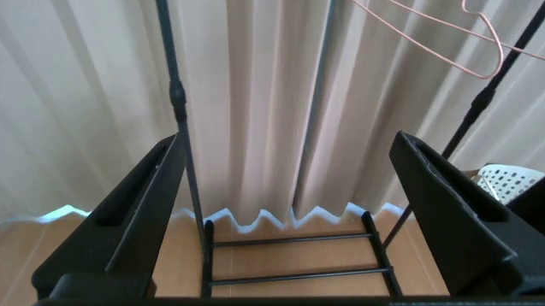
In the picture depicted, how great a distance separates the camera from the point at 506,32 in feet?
2.645

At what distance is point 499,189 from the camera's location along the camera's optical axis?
1338 mm

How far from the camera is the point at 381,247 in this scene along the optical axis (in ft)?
4.100

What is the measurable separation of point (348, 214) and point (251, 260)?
53.8 centimetres

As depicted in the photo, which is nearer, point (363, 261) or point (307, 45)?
point (307, 45)

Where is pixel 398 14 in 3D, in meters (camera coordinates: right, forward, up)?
(0.322, 0.718, 0.357)

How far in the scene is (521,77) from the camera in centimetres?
93.0

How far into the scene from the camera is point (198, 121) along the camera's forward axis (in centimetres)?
93.3

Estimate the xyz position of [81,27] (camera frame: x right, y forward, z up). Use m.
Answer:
(-0.465, 0.674, 0.306)

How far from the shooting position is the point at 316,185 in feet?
3.996

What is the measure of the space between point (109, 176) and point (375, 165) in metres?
1.106

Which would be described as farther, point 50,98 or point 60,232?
point 60,232

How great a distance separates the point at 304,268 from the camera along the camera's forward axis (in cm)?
120.4

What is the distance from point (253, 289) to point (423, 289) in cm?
70.5

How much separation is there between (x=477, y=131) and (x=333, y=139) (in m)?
0.580

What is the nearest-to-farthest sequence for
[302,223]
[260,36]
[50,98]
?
[260,36] → [50,98] → [302,223]

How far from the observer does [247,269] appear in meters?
1.188

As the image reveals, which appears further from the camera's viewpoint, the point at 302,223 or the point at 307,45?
the point at 302,223

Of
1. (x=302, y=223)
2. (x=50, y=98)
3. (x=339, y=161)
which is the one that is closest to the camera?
(x=50, y=98)

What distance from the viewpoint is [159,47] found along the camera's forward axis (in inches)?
30.07

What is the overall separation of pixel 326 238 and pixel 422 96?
0.740m

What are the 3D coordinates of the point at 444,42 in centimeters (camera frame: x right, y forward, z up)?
(48.9, 79.8, 31.6)

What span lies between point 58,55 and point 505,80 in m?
1.324
